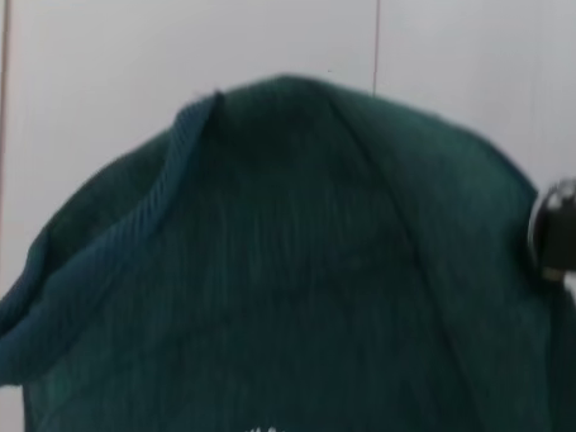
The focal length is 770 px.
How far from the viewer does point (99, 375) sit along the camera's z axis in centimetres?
24.9

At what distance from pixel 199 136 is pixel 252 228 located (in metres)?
0.034

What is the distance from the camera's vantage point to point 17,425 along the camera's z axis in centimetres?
49.3

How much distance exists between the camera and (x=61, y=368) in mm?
253

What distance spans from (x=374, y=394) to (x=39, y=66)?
34.1cm

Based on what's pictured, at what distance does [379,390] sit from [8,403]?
1.092 feet

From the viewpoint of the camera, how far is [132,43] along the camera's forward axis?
52.9 cm

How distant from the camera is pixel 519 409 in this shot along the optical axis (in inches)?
8.58

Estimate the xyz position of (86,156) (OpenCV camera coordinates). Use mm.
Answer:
(-131, -39, 511)

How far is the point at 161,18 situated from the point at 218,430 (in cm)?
37.2

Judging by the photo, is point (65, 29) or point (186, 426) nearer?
point (186, 426)

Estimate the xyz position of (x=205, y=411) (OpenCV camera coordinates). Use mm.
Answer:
(-26, 61, 242)

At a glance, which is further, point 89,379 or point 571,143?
point 571,143

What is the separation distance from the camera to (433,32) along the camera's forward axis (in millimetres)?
798

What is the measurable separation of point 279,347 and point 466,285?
0.060 meters

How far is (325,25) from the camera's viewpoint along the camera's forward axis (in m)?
0.673

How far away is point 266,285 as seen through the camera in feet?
0.782

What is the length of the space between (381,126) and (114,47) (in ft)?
1.076

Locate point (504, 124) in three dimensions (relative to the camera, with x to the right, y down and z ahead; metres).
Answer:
(0.263, -0.111, 0.930)

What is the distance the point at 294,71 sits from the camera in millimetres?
649

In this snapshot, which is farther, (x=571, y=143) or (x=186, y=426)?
(x=571, y=143)

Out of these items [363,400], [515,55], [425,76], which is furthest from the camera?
[515,55]

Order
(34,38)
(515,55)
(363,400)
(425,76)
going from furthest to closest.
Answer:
1. (515,55)
2. (425,76)
3. (34,38)
4. (363,400)
